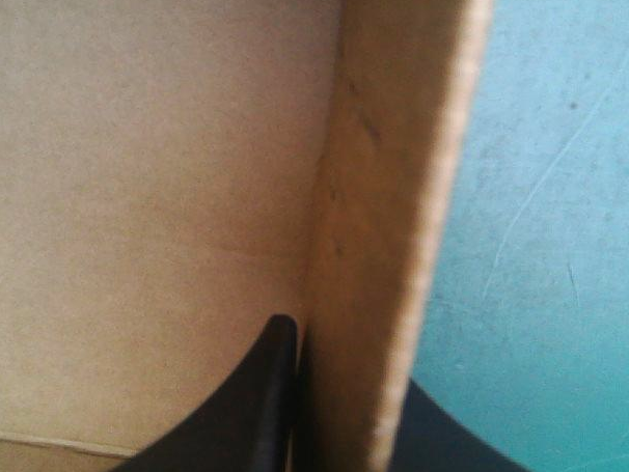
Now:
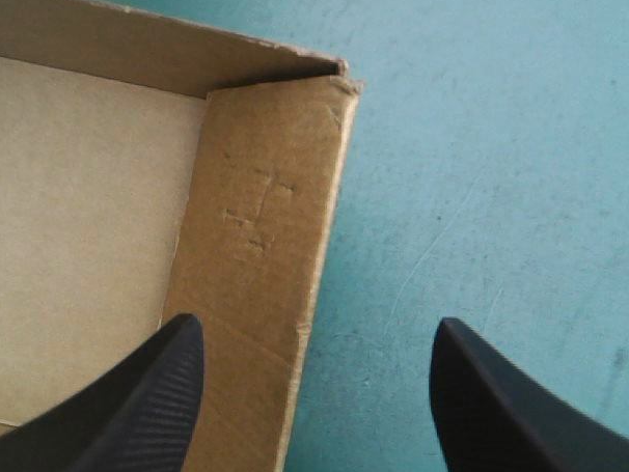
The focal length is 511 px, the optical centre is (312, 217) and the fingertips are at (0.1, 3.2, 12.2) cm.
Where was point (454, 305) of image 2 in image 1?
[595, 245]
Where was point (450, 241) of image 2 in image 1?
[593, 142]
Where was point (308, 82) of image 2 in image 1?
out of view
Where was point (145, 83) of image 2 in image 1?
out of view
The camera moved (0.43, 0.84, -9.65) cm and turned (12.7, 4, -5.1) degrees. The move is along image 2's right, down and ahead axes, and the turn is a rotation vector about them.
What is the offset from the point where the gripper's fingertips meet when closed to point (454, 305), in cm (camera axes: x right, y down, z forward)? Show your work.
Match in image 1: (595, 245)
Lens distortion: small
Corrected for the turn = (595, 245) rotated by (-12.7, -4, 5.1) degrees = (552, 383)
Disparity in x = 552 − 454 = 98 px
Pixels from centre = 552 − 312 = 240 px
Depth = (focal length × move right − pixels from centre × move ahead) ÷ disparity = (511 × 0.43 − 240 × (-9.65)) ÷ 98 = (219.73 − (-2316)) ÷ 98 = 2535.73 ÷ 98 = 25.9 cm
Right of the camera = (x − centre x) × depth ÷ focal length = (454 − 312) × 25.9 ÷ 511 = 7.2 cm
Down from the camera = (y − centre y) × depth ÷ focal length = (305 − 217) × 25.9 ÷ 511 = 4.5 cm
From the fingertips = (right, down, depth) − fingertips = (7.2, 4.5, 25.9) − (0.1, 3.2, 12.2) = (7.1, 1.3, 13.7) cm
Between the fingers? no
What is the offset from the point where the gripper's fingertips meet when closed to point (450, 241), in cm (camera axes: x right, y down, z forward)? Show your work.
Match in image 1: (593, 142)
Lens distortion: small
Corrected for the turn = (593, 142) rotated by (-12.7, -4, 5.1) degrees = (548, 279)
Disparity in x = 548 − 450 = 98 px
Pixels from centre = 548 − 312 = 236 px
Depth = (focal length × move right − pixels from centre × move ahead) ÷ disparity = (511 × 0.43 − 236 × (-9.65)) ÷ 98 = (219.73 − (-2277.4)) ÷ 98 = 2497.13 ÷ 98 = 25.5 cm
Right of the camera = (x − centre x) × depth ÷ focal length = (450 − 312) × 25.5 ÷ 511 = 6.9 cm
Down from the camera = (y − centre y) × depth ÷ focal length = (241 − 217) × 25.5 ÷ 511 = 1.2 cm
From the fingertips = (right, down, depth) − fingertips = (6.9, 1.2, 25.5) − (0.1, 3.2, 12.2) = (6.8, -2.0, 13.3) cm
Between the fingers? no
